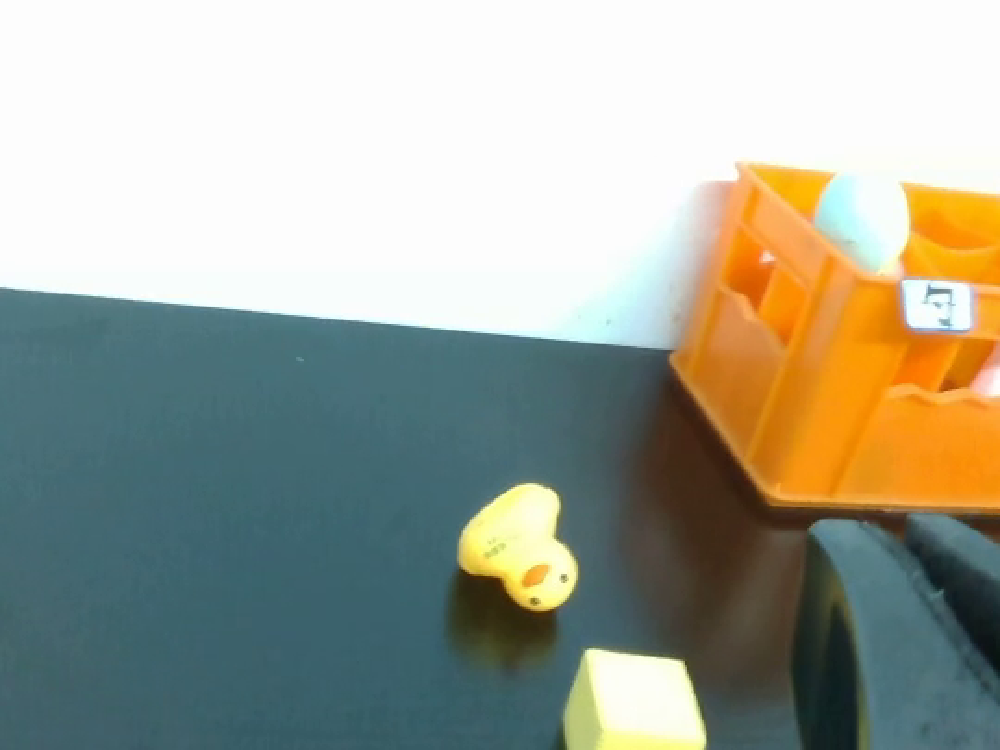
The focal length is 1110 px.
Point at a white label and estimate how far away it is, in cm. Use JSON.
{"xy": [937, 306], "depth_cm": 50.6}
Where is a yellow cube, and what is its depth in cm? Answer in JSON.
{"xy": [630, 702], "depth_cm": 38.1}
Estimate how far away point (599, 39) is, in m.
0.60
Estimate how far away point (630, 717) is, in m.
0.38
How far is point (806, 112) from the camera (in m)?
0.65
